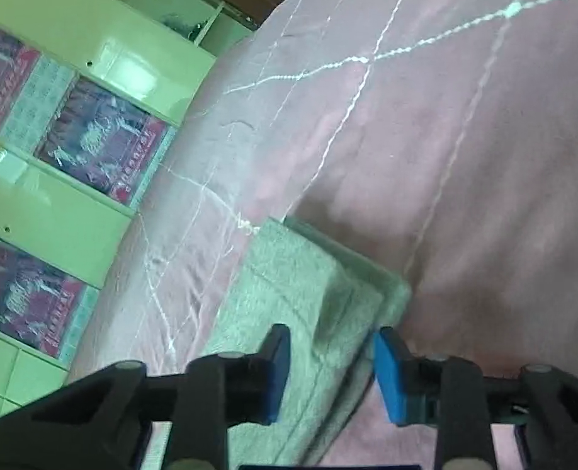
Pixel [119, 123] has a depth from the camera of 71.2 inches.
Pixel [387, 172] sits 8.2 inches from the camera.
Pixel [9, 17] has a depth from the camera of 61.2 inches.
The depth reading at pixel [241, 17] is 88.2 inches.
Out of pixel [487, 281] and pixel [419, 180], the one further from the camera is pixel [419, 180].
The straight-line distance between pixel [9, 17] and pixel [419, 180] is 80.1 inches.
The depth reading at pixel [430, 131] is 7.5 inches.
